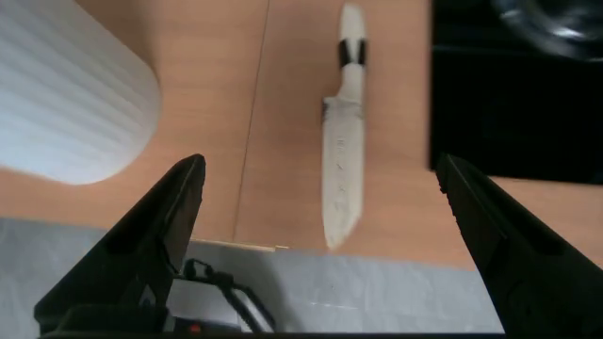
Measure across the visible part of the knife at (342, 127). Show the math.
Actual size ≈ 4.5 cm
Endpoints: (322, 127), (364, 128)
Size in the image = √((364 - 322)² + (128 - 127)²) = 42 px
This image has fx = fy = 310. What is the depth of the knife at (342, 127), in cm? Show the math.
Distance = focal length · actual size / size in the image = 310 · 4.5 / 42 = 33.2 cm
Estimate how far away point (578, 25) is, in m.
0.345
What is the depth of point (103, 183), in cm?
33.9
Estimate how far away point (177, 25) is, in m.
0.390
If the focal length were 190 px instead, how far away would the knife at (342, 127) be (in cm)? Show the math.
Distance = focal length · actual size / size in the image = 190 · 4.5 / 42 = 20.4 cm
